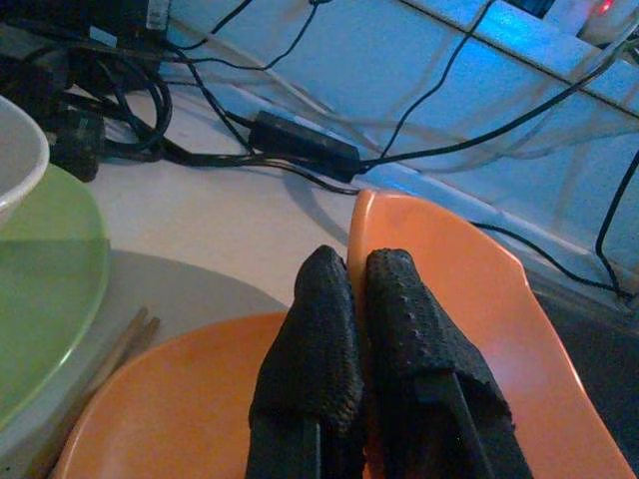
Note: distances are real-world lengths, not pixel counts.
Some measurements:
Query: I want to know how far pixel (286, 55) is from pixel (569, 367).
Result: 0.435 m
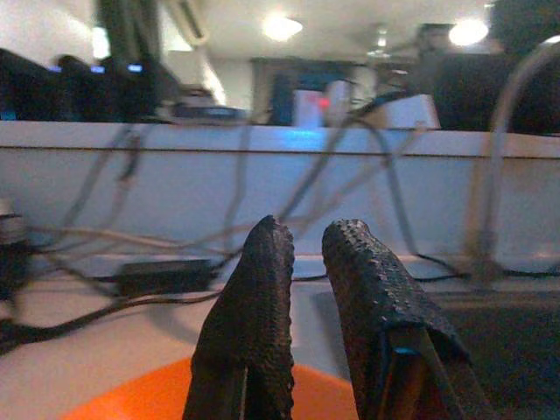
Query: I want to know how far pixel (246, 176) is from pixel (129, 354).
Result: 0.289 m
